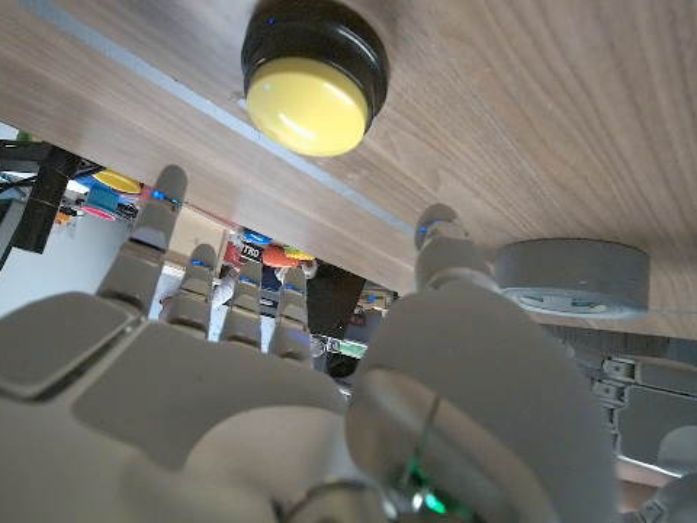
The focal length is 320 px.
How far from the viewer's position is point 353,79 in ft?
0.54

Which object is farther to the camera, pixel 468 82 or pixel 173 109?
pixel 173 109

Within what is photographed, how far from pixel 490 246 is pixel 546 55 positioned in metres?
0.27

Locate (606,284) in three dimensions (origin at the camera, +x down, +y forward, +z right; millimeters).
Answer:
(20, 341, 238)

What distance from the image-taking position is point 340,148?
0.660 feet

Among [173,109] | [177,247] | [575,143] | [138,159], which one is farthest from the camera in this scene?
[177,247]

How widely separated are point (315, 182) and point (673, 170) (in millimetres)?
259

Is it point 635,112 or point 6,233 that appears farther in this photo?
point 6,233

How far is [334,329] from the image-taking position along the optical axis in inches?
33.23

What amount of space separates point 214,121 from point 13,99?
0.22 m

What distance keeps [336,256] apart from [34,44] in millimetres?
472

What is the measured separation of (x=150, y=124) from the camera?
0.918 ft

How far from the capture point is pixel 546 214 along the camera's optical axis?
31.9cm

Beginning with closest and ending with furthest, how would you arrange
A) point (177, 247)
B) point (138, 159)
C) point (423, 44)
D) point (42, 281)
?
point (423, 44) < point (138, 159) < point (177, 247) < point (42, 281)

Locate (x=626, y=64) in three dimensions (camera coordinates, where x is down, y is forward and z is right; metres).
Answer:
(-0.084, 0.171, 0.126)

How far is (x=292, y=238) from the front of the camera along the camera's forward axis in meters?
0.55

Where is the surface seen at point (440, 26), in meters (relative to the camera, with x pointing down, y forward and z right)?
(-0.103, 0.163, 0.042)

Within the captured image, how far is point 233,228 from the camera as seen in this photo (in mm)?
612

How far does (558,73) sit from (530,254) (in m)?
0.23

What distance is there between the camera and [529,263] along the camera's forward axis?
0.37 m

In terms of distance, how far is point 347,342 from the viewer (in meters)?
2.11

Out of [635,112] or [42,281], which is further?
[42,281]

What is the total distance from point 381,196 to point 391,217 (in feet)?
0.16
